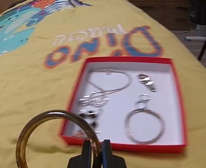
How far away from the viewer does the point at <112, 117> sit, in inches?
10.9

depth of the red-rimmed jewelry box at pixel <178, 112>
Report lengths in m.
0.242

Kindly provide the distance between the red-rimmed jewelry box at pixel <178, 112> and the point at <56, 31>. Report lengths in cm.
61.5

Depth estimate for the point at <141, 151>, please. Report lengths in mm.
208

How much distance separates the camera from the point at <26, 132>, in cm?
11.4

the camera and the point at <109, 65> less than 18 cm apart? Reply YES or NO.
NO

